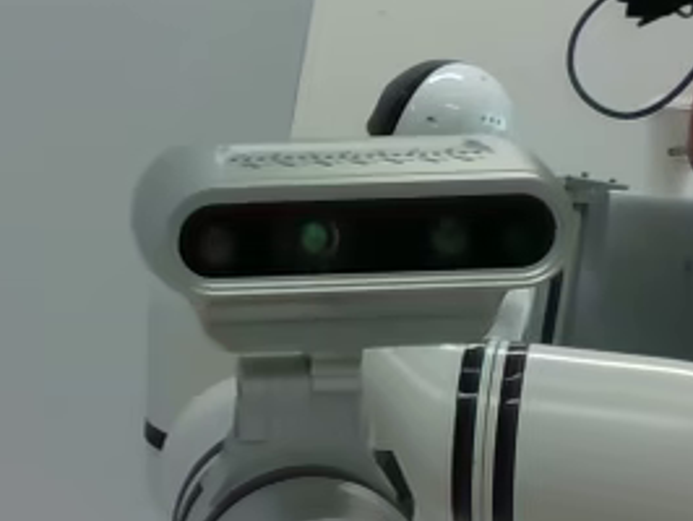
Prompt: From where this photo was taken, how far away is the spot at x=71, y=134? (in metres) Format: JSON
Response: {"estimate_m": 0.786}

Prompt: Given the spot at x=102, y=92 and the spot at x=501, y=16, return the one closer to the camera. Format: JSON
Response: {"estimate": "spot at x=102, y=92"}

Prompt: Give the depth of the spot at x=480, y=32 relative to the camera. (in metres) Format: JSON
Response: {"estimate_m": 2.687}

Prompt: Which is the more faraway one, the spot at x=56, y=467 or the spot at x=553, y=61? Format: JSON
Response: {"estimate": "spot at x=553, y=61"}

